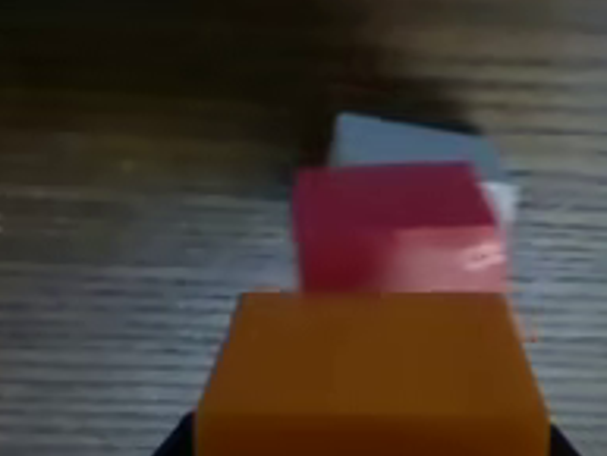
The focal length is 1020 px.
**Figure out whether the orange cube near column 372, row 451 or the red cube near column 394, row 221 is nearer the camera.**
the orange cube

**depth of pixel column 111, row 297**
182 mm

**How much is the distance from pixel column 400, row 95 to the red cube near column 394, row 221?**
50 mm

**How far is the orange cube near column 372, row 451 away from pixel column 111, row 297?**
109 mm

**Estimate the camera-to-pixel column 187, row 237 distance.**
179 mm

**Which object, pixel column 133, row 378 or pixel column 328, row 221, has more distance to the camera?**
pixel column 133, row 378

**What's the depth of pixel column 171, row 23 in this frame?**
165 mm

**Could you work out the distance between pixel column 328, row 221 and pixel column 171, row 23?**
57 mm

